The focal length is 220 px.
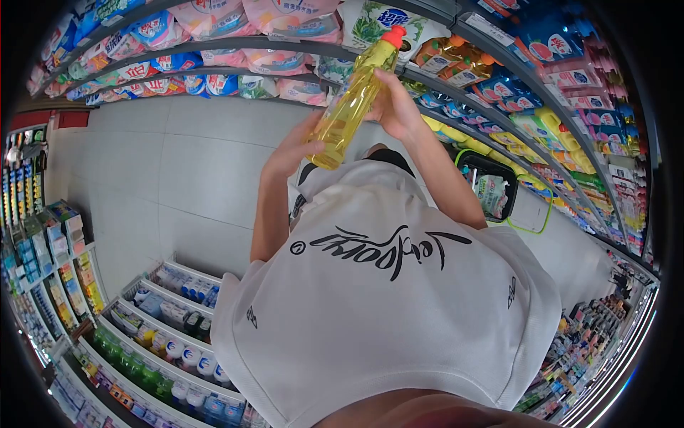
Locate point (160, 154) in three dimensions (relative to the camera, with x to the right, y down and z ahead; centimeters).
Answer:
(-147.7, -55.5, 137.2)

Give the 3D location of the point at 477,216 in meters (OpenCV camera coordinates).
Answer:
(0.275, -0.006, 0.351)

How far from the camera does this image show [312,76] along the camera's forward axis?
83.1 cm

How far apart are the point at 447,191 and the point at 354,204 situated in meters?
0.174

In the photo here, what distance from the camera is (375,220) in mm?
297

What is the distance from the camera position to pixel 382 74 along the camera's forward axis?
25.0 cm

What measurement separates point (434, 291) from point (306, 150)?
24.3 cm

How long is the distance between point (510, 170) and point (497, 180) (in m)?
0.119

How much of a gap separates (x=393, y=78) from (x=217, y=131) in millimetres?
1561

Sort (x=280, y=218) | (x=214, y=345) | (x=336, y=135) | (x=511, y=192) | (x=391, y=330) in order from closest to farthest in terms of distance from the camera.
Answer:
(x=391, y=330) < (x=214, y=345) < (x=336, y=135) < (x=280, y=218) < (x=511, y=192)

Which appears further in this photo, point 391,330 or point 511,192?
point 511,192

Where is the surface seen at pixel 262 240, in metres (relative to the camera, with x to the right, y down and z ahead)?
(-0.137, 0.041, 0.411)

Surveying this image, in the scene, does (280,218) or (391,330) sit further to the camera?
(280,218)

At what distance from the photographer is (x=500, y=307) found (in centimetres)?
14.8

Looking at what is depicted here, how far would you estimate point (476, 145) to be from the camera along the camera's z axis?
1058 mm

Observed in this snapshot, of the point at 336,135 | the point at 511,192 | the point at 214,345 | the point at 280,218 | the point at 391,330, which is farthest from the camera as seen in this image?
the point at 511,192

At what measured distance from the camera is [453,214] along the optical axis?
365 millimetres

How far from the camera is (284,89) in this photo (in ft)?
3.509

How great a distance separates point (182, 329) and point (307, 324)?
1.479 m

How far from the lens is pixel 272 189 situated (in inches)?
14.90

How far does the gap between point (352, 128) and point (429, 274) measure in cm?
22.6

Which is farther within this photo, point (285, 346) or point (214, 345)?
point (214, 345)

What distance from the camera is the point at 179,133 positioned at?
4.455 ft
